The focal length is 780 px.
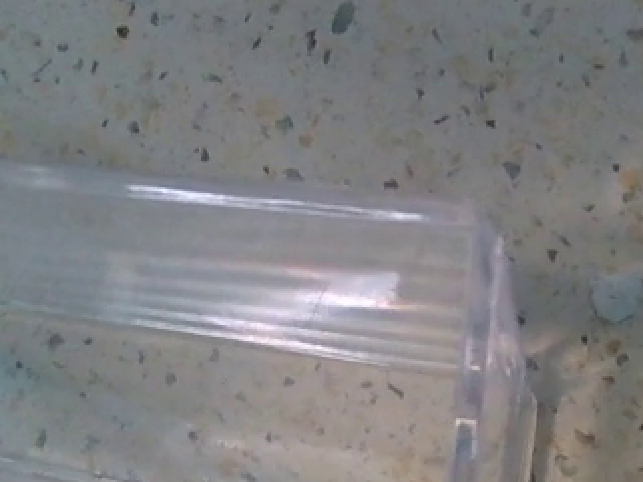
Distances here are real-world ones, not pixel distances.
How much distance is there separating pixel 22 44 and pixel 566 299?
109mm

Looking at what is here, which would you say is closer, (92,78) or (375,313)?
(375,313)

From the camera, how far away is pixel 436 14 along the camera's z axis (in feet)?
0.42

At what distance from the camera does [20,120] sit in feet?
0.50

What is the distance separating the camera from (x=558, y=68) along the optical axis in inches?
4.77

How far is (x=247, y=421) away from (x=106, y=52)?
0.232ft

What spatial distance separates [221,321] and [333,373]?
2.2 centimetres

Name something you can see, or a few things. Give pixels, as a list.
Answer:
- clear plastic stand (174, 345)

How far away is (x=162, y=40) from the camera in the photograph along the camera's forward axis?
0.475 ft

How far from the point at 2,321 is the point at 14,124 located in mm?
37

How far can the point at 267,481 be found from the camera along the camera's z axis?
13.3 cm

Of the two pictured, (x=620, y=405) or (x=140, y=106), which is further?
(x=140, y=106)

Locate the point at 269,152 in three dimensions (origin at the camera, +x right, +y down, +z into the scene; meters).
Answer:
(-0.009, -0.015, 0.137)

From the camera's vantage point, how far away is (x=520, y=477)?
11.6cm

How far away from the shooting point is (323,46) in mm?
135

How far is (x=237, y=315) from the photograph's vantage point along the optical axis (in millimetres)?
135

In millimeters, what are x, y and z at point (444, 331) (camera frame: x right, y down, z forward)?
(19, 14, 121)
